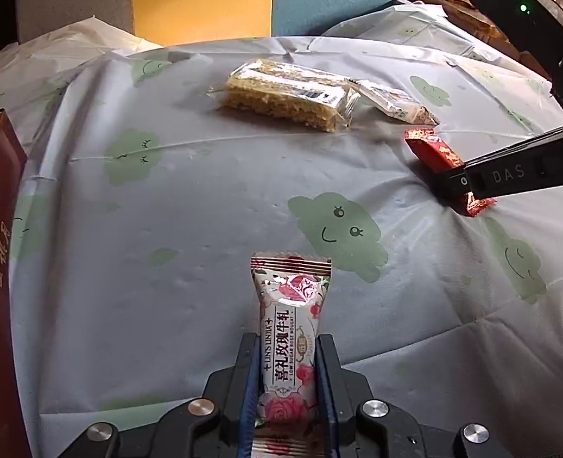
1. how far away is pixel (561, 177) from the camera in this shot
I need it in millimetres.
Close to 99 mm.
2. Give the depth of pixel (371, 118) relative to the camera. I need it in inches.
10.7 in or so.
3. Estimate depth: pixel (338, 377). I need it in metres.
Pixel (338, 377) sits about 0.090 m away.
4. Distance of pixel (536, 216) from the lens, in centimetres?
Approximately 21.1 cm.
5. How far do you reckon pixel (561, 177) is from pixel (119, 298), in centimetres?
Just about 20.4 cm.
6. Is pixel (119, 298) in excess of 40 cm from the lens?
No.
